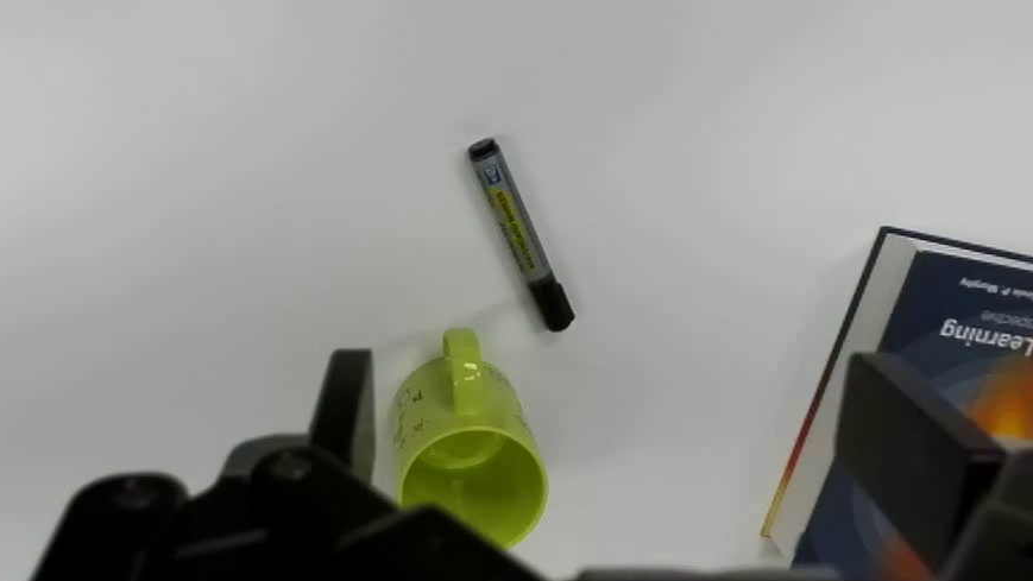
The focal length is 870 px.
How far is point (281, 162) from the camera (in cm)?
50.5
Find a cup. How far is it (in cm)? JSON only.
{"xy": [484, 479], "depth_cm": 56.0}
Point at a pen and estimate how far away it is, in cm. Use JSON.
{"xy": [484, 152], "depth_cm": 50.6}
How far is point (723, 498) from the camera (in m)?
0.62
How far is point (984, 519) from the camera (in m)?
0.10
